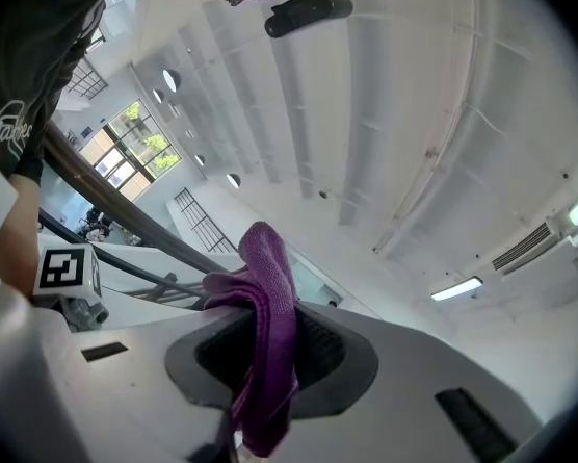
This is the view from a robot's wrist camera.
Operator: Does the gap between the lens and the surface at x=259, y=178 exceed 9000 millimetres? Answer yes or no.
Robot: no
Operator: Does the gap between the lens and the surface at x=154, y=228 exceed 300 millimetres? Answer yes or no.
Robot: yes
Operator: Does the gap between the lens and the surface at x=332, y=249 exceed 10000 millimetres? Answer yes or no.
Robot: no
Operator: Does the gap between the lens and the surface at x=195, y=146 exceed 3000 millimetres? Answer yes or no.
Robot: yes
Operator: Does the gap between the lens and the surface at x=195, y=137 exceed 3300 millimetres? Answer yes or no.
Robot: yes
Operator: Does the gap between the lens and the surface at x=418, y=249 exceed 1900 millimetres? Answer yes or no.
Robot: yes
